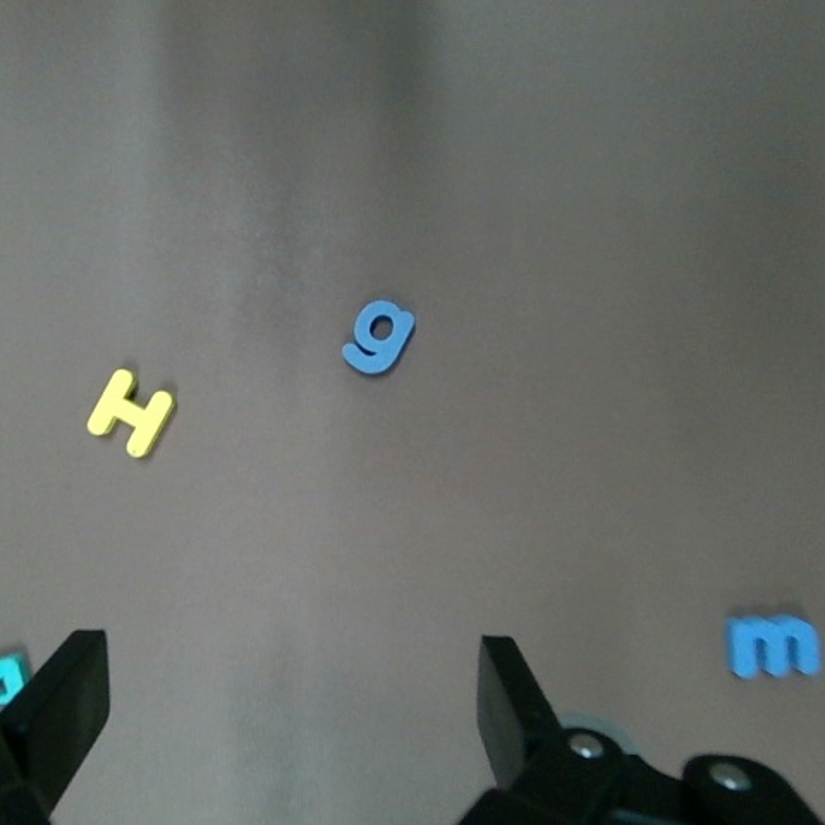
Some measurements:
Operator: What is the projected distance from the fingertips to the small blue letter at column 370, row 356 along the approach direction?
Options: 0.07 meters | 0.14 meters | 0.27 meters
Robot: 0.14 meters
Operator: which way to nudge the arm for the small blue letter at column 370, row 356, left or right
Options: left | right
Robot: right
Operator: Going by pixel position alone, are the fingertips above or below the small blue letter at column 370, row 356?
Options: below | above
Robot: below
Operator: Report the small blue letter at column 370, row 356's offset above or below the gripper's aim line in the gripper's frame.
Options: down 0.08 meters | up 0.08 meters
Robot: up 0.08 meters
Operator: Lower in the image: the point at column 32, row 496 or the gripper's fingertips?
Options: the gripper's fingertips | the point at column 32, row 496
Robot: the gripper's fingertips
